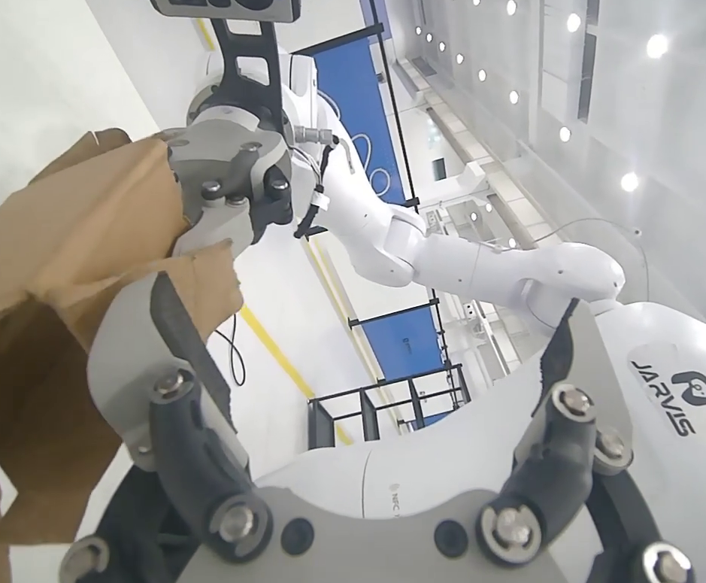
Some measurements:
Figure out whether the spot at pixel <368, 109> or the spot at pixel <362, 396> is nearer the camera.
spot at pixel <362, 396>
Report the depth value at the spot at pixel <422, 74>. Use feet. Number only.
22.0
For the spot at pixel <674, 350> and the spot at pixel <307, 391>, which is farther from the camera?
spot at pixel <307, 391>
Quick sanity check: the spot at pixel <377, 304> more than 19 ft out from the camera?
no
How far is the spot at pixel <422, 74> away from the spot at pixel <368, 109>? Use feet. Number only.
16.1
